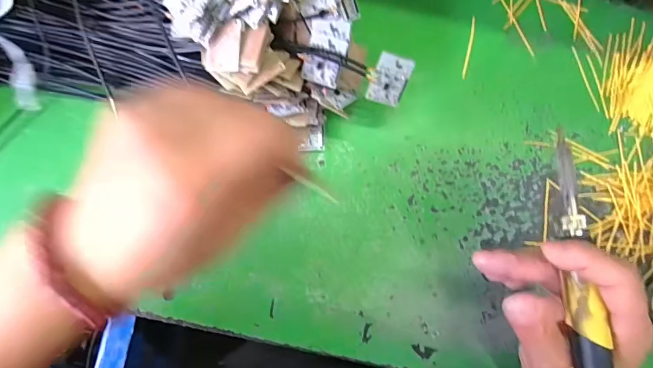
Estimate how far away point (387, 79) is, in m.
0.280
